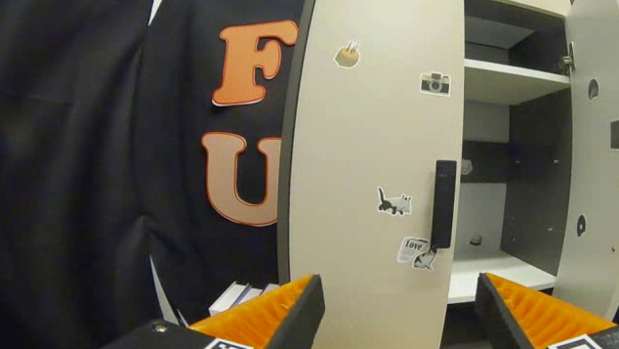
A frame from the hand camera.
- the spot at pixel column 406, row 258 observed depth: 17.6 inches
- measured distance the spot at pixel column 247, row 177 to the shelf @ column 511, row 82: 31.1 inches
- the shelf @ column 511, row 82 camera range: 18.5 inches
- the spot at pixel column 573, row 131 depth value: 15.9 inches
- estimated 3D distance, the spot at pixel column 304, row 137 to the spot at pixel column 334, row 124: 1.9 inches
- dist the spot at pixel column 543, row 274 to the spot at pixel column 406, row 258: 13.1 inches
- farthest of the spot at pixel column 247, row 177 and the spot at pixel column 543, row 274: the spot at pixel column 247, row 177
